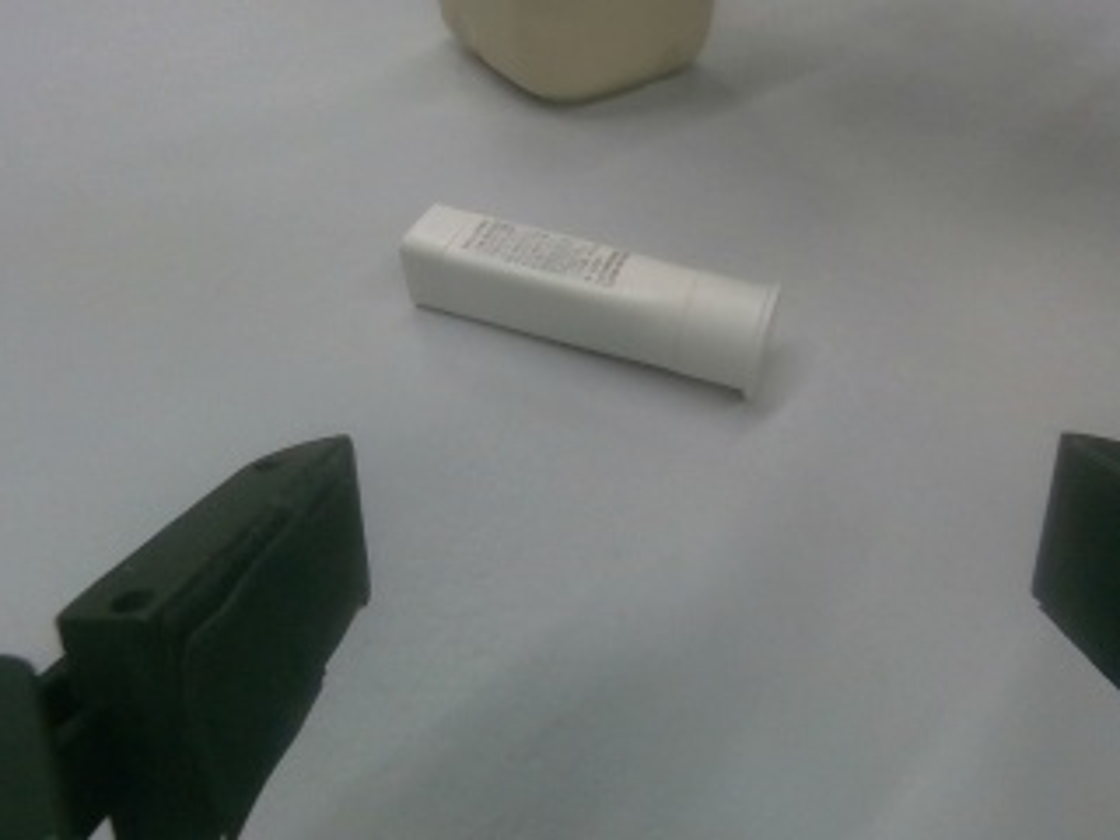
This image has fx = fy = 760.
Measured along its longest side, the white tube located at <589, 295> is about 8.9 cm.
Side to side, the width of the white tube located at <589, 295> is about 2.4 cm.
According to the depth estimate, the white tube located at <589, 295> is 17.1 cm from the camera.
